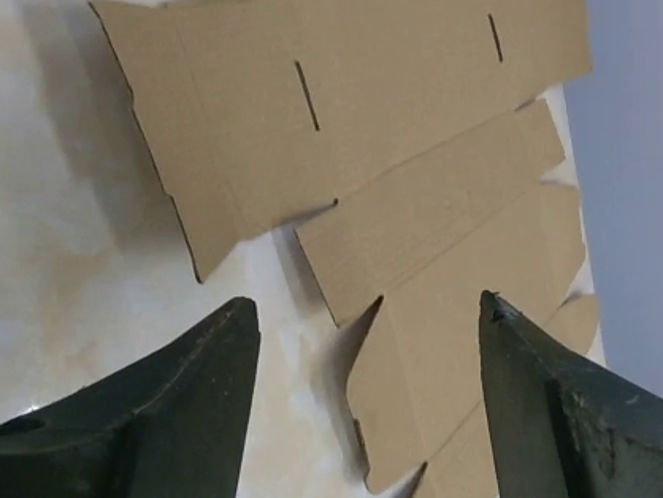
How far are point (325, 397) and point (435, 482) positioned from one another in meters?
0.091

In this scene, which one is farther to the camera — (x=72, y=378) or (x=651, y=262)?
(x=651, y=262)

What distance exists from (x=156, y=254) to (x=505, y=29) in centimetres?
27.7

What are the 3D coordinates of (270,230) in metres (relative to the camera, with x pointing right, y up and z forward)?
(-0.024, 0.007, 0.245)

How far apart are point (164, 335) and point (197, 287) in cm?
2.0

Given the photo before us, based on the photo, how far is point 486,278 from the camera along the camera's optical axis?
1.148 ft

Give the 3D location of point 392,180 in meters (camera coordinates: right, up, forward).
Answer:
(0.030, 0.033, 0.297)

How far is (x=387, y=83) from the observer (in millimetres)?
298

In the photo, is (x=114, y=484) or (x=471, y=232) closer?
(x=114, y=484)

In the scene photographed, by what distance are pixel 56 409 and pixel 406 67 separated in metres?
0.263

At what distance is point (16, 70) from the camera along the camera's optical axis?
181mm

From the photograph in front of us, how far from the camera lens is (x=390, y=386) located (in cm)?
28.9

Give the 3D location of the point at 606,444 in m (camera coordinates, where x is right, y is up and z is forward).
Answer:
(0.030, -0.021, 0.067)

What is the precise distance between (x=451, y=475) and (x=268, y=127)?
0.201m

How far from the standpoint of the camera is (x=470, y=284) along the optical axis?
1.113 feet

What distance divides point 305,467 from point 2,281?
0.136m

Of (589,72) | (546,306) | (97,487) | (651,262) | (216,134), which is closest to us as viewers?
(97,487)

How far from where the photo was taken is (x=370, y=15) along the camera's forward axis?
0.292 meters

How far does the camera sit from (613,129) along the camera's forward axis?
1.577 ft

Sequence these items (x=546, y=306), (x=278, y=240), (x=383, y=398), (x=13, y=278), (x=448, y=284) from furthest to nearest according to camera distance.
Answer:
1. (x=546, y=306)
2. (x=448, y=284)
3. (x=383, y=398)
4. (x=278, y=240)
5. (x=13, y=278)

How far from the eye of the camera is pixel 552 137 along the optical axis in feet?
1.359

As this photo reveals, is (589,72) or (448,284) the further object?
(589,72)

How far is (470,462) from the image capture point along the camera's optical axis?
33.2 centimetres
